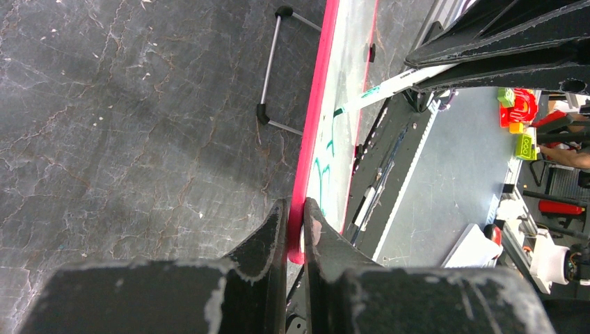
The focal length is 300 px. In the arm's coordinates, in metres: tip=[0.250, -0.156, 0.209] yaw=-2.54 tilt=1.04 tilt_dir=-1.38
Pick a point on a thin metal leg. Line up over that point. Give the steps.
Thin metal leg: at (298, 17)
Where the gripper would land: (187, 191)
Error right in the picture: about 0.140 m
Error up in the picture: about 0.229 m
Picture right, in the arm's axes = (cos(yaw), sin(yaw)) = (cos(-2.54), sin(-2.54)) = (-0.824, -0.566)
Picture up, in the arm's axes = (-sin(yaw), cos(yaw)) = (0.566, -0.824)
Move = error right * picture right + error up * picture up = 0.140 * (-0.824, -0.566) + 0.229 * (0.566, -0.824) = (0.014, -0.268) m
Target = tip + move = (0.250, -0.156) + (0.014, -0.268) = (0.264, -0.424) m
Distance to move = sqrt(0.014^2 + (-0.268)^2) = 0.268 m
Lined up before moving (within 0.02 m)? 0.268 >= 0.02, so no
